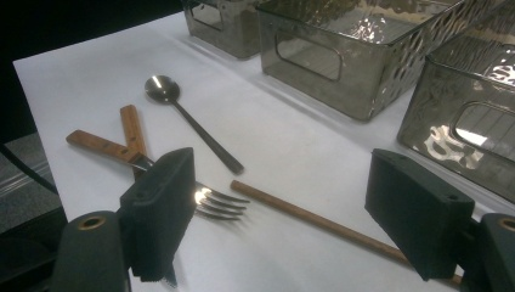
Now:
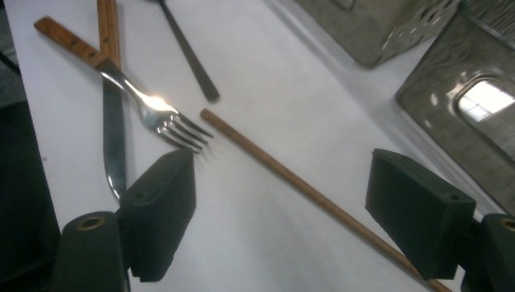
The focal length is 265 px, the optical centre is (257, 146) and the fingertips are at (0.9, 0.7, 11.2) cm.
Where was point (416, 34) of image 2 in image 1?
[393, 90]
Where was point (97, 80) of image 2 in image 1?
[128, 174]
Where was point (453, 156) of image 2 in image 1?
[468, 177]
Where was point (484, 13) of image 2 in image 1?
[445, 61]
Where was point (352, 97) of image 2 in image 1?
[361, 147]
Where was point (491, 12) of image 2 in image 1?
[449, 60]
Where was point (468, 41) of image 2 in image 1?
[444, 81]
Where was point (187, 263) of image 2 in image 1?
out of view
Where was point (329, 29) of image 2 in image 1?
[322, 99]
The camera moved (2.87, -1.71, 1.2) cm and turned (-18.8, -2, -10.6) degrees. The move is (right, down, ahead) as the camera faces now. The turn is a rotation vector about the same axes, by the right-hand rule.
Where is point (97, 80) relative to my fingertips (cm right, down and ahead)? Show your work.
In image 1: (128, 174)
Lens distortion: small
Corrected for the turn = (128, 174) rotated by (18.8, 2, 10.6) degrees = (140, 62)
Disparity in x = 140 − 97 = 43 px
Pixels from centre = 140 − 257 = -117 px
Depth = (focal length × move right − pixels from centre × move ahead) / disparity = (265 × 2.87 − (-117) × 1.2) / 43 = (760.55 − (-140.4)) / 43 = 900.95 / 43 = 21.0 cm
Right of the camera = (x − centre x) × depth / focal length = (97 − 257) × 21.0 / 265 = -12.7 cm
Down from the camera = (y − centre y) × depth / focal length = (80 − 146) × 21.0 / 265 = -5.2 cm
From the fingertips = (right, down, depth) − fingertips = (-12.7, -5.2, 21.0) − (0.9, 0.7, 11.2) = (-13.6, -5.9, 9.8) cm
Would the fingertips close on that exact spot? no
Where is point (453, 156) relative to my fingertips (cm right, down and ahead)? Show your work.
In image 1: (468, 177)
Lens distortion: small
Corrected for the turn = (468, 177) rotated by (18.8, 2, 10.6) degrees = (480, 130)
Disparity in x = 480 − 453 = 27 px
Pixels from centre = 480 − 257 = 223 px
Depth = (focal length × move right − pixels from centre × move ahead) / disparity = (265 × 2.87 − 223 × 1.2) / 27 = (760.55 − 267.6) / 27 = 492.95 / 27 = 18.3 cm
Right of the camera ≈ 13.7 cm
Down from the camera ≈ 0.7 cm
From the fingertips = (right, down, depth) − fingertips = (13.7, 0.7, 18.3) − (0.9, 0.7, 11.2) = (12.8, 0.0, 7.1) cm
Would the fingertips close on that exact spot? no
